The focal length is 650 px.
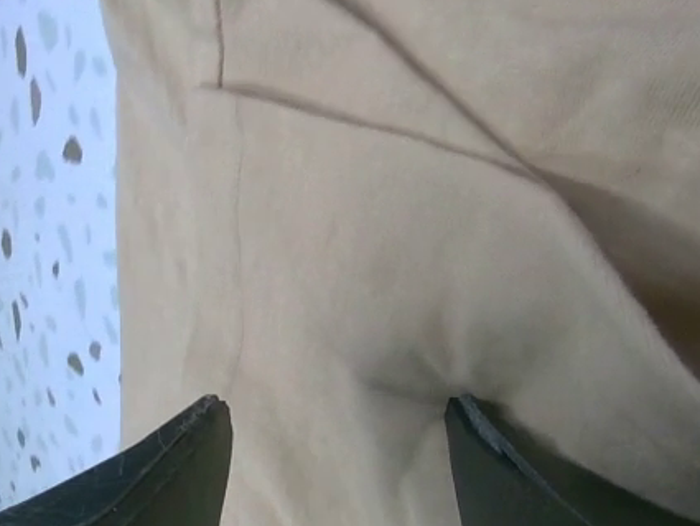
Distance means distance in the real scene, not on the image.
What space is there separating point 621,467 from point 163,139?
172 mm

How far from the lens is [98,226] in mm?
269

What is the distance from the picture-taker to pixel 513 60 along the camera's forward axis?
128 millimetres

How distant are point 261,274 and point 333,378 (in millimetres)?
40

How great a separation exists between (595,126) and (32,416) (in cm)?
37.2

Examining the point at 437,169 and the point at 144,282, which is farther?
the point at 144,282

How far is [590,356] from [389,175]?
0.061 meters

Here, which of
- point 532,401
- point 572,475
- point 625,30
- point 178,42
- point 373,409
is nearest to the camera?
point 572,475

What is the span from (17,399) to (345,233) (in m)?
0.325

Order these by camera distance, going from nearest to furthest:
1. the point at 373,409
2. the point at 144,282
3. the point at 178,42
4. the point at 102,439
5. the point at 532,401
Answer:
the point at 532,401 → the point at 373,409 → the point at 178,42 → the point at 144,282 → the point at 102,439

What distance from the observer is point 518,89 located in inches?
5.05

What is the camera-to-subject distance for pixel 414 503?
0.536 ft

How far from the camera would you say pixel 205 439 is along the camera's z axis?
4.59 inches

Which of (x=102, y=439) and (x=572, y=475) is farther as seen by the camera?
(x=102, y=439)

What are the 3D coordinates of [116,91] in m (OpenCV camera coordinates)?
(-0.084, -0.061, 0.238)

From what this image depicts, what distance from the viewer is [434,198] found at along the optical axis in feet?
0.480

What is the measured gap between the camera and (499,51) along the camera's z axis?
13.0cm

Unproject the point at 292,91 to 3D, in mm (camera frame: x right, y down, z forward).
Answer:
(-15, -44, 173)

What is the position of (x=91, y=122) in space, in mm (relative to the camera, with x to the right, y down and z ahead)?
(-101, -54, 257)

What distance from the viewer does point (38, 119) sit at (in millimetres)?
291

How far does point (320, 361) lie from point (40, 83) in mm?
193

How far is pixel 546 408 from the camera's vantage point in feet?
0.439

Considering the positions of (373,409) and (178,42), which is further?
(178,42)
